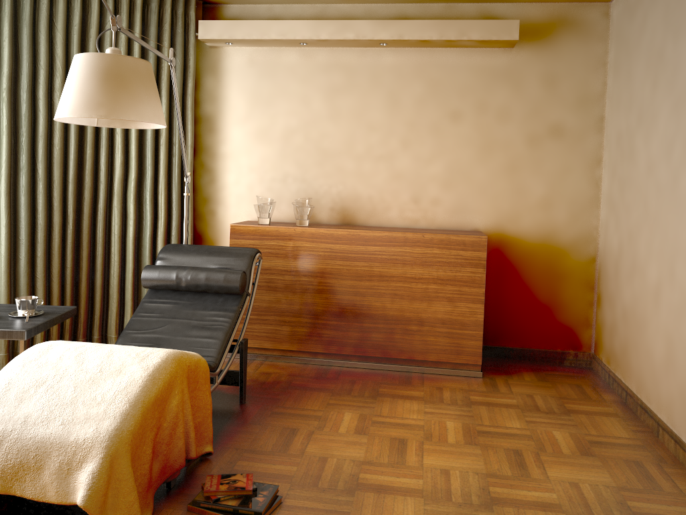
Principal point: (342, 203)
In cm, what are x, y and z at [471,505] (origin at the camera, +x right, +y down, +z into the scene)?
(49, 113, 223)

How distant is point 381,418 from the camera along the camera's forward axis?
9.92ft

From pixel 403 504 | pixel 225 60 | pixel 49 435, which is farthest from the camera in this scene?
pixel 225 60

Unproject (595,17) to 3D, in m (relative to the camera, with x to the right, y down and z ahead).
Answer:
(1.71, -1.26, 3.99)

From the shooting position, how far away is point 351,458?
2.57m

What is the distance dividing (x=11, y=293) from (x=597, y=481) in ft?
10.9

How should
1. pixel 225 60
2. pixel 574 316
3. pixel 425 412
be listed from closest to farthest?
pixel 425 412 → pixel 574 316 → pixel 225 60

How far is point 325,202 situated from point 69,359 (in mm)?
2330

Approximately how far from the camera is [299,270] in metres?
3.87

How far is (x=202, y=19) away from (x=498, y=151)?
7.73ft

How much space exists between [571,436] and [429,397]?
78cm

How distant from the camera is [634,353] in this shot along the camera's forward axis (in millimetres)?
3297

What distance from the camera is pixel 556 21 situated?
159 inches

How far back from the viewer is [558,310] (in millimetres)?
4079

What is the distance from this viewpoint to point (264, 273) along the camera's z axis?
3907mm

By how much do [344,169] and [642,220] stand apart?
195cm

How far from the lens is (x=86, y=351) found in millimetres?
2286

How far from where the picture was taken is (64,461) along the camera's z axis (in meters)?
1.84

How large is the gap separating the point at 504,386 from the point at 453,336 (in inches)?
16.5

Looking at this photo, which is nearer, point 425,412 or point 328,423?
point 328,423

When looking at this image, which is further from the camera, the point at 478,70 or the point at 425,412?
the point at 478,70

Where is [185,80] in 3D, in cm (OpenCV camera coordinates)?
(-111, -87, 418)

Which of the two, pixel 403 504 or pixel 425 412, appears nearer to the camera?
pixel 403 504
